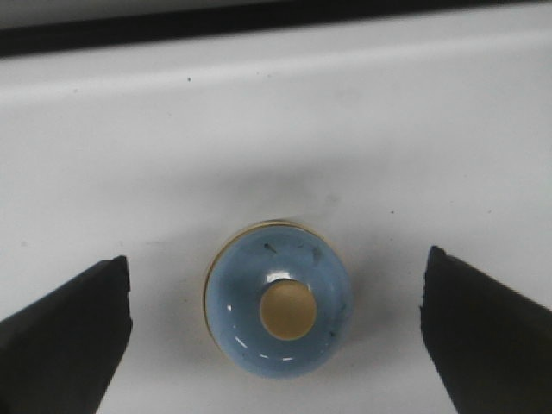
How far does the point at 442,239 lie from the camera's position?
0.663ft

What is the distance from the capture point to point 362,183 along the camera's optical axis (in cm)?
20.2

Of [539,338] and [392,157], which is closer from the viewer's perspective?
[539,338]

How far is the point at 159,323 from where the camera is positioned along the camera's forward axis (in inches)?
7.35

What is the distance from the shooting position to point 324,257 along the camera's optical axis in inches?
6.58

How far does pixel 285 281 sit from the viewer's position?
0.511 feet

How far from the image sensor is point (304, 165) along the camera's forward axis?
7.92 inches

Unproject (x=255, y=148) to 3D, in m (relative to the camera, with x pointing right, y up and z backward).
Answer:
(-0.010, 0.019, -0.200)

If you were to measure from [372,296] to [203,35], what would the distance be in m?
0.146

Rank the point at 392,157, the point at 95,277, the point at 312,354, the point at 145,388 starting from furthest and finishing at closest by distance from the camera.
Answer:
the point at 392,157 → the point at 145,388 → the point at 312,354 → the point at 95,277

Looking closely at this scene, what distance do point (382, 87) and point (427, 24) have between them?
4.1 cm

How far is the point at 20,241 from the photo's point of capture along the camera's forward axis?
0.607 feet

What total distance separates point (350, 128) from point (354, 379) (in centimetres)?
11.6

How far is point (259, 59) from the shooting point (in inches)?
8.11

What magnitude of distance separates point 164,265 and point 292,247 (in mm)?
63

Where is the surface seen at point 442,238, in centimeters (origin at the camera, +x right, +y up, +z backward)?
(7.9, -2.4, -20.2)

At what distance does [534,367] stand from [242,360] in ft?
0.363

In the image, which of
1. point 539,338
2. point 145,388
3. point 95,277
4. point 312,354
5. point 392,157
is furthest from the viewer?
point 392,157

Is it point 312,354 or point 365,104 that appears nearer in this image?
point 312,354

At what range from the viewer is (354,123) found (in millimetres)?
206

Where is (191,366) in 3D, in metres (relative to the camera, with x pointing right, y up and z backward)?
(-0.037, -0.078, -0.186)

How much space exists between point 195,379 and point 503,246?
15.5 cm
